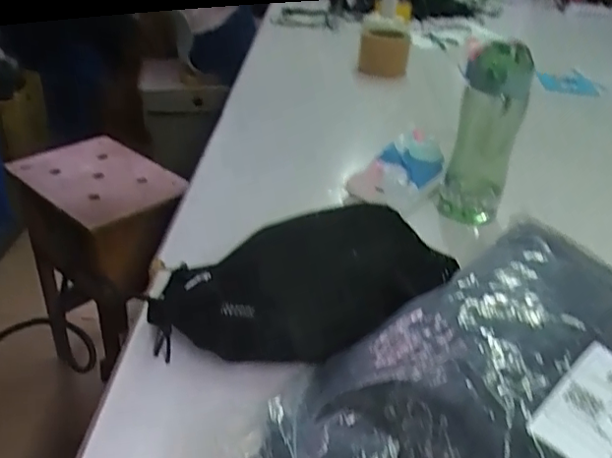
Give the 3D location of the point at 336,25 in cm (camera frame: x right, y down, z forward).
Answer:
(8.7, -59.0, 166.0)

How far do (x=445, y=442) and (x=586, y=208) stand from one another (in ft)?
1.697

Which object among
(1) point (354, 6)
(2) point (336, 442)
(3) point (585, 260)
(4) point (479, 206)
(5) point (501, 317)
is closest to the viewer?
(2) point (336, 442)

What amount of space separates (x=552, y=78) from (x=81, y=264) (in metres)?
1.085

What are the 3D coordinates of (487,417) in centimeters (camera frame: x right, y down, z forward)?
(9.9, 10.3, 31.5)

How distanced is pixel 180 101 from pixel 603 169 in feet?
5.625

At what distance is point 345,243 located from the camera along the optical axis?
1.660ft

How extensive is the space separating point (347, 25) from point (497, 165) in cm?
111.1

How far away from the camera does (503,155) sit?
0.709 metres

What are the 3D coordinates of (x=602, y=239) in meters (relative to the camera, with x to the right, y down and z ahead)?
(0.367, 0.013, 0.711)

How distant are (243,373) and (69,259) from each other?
897mm

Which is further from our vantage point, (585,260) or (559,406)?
(585,260)

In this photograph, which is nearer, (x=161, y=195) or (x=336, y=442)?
(x=336, y=442)

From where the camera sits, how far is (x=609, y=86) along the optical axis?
3.982 ft

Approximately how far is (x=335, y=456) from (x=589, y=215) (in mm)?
537

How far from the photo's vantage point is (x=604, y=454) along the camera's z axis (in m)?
0.296

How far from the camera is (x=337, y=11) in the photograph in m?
1.619

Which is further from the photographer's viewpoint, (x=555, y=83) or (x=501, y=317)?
(x=555, y=83)

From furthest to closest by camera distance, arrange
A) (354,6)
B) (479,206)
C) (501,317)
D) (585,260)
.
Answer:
1. (354,6)
2. (479,206)
3. (585,260)
4. (501,317)

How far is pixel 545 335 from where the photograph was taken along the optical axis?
37.7 cm

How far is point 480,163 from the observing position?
711mm

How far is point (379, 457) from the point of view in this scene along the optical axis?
334mm

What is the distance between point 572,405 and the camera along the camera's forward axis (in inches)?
12.52
